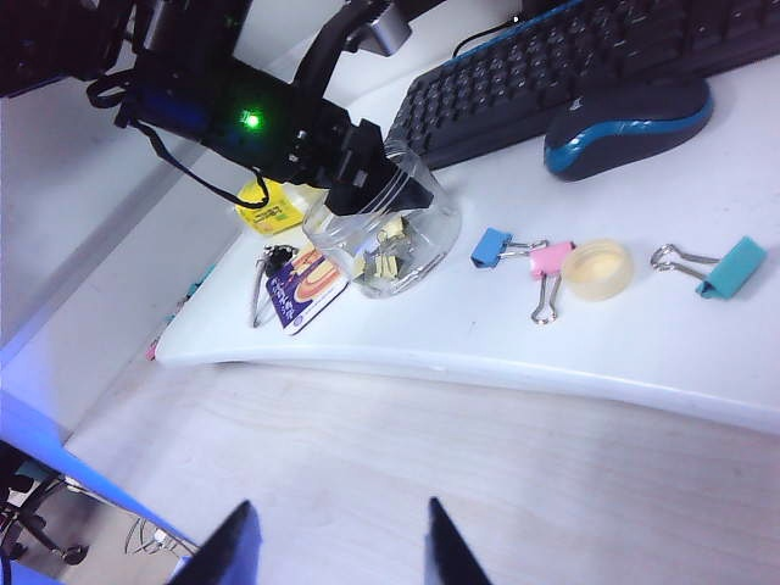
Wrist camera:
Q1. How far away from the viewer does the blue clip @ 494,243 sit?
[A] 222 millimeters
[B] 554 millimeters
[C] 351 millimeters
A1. C

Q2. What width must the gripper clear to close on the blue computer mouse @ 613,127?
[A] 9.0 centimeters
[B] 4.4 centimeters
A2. B

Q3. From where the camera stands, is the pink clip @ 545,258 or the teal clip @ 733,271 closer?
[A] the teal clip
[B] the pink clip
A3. A

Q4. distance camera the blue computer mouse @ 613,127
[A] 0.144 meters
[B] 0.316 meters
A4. B

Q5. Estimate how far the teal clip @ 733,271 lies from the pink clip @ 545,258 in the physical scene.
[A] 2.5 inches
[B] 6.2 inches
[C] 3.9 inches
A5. C

